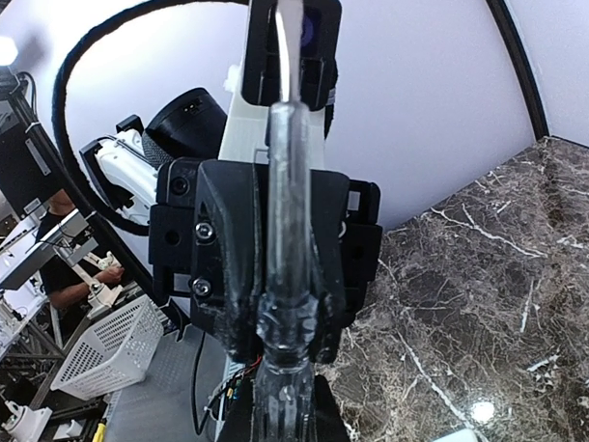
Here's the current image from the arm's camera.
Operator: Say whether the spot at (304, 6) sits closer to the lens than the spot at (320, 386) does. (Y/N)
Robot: N
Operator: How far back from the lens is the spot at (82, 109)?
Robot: The depth is 571 mm.
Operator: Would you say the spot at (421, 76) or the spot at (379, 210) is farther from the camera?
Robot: The spot at (379, 210) is deeper.
